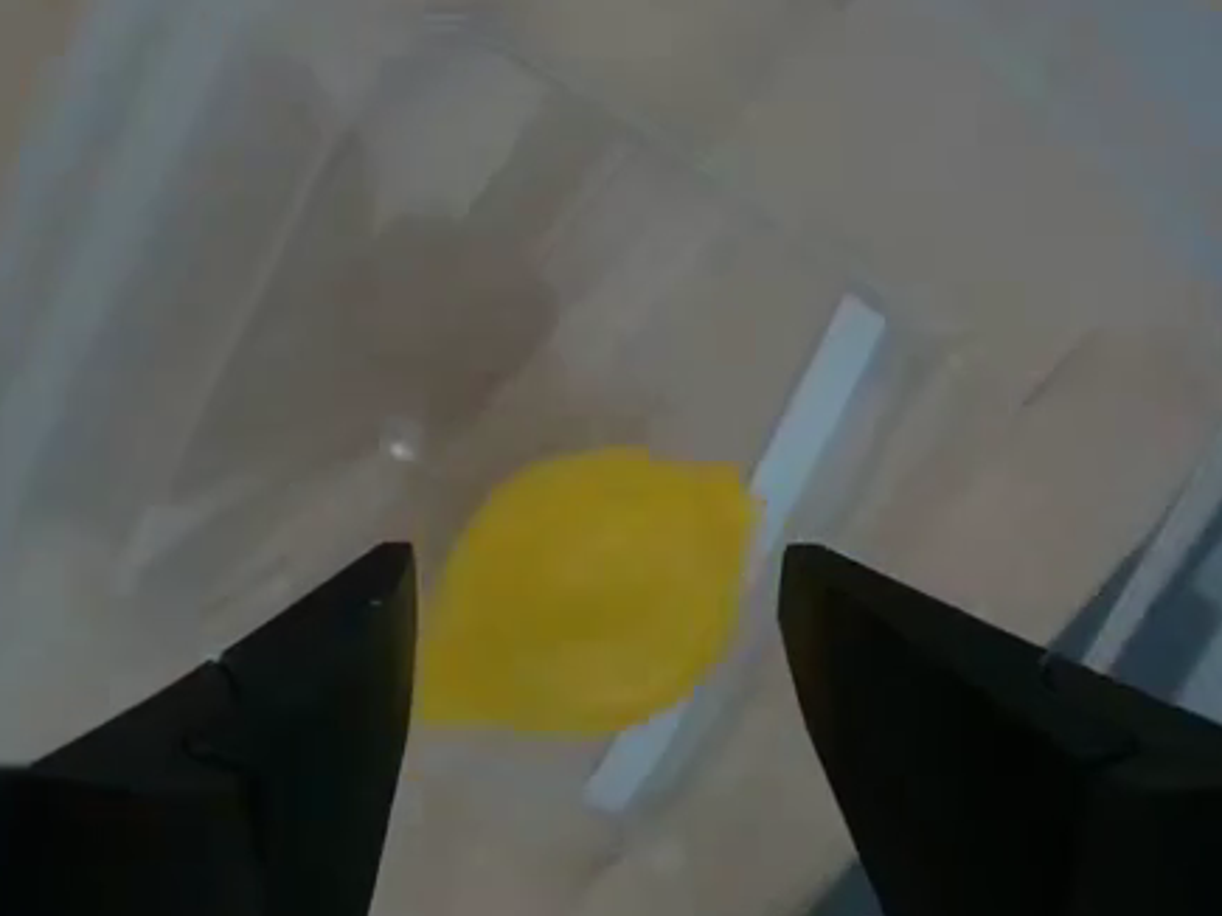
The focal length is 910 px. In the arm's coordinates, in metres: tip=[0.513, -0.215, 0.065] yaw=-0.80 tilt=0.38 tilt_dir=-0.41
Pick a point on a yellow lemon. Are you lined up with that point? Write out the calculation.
Yellow lemon: pixel (591, 580)
Going straight down, the gripper lands at: (463, 477)
Gap right in the picture ≈ 0.013 m
Gap up in the picture ≈ -0.013 m
Picture right, in the arm's axes = (cos(yaw), sin(yaw)) = (cos(-0.80), sin(-0.80)) = (0.697, -0.717)
Picture up, in the arm's axes = (-sin(yaw), cos(yaw)) = (0.717, 0.697)
Move = gap right × picture right + gap up × picture up = 0.013 × (0.697, -0.717) + (-0.013) × (0.717, 0.697) = (0.000, -0.018) m
New position = tip + move = (0.513, -0.215) + (0.000, -0.018) = (0.513, -0.233) m
Length of the move = √(0.000² + (-0.018)²) = 0.018 m
Lined up (within 0.02 m)? 0.018 < 0.02, so yes
